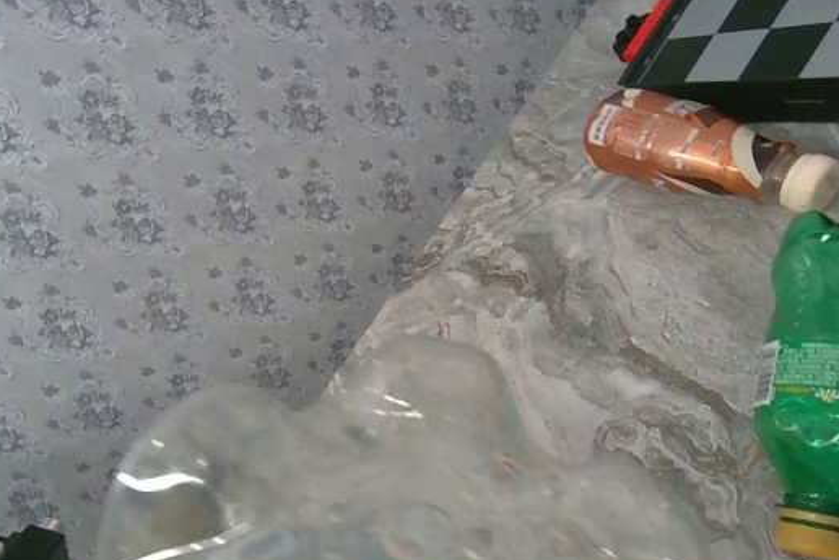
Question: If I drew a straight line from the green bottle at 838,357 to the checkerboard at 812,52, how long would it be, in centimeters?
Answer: roughly 21.9 cm

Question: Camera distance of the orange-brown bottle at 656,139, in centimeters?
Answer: Approximately 41.3 cm.

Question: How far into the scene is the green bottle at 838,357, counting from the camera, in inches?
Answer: That's 10.8 in.

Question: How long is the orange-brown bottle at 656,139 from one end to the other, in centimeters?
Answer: It measures roughly 16.4 cm.

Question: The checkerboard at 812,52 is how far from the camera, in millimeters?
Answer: Around 377 mm.

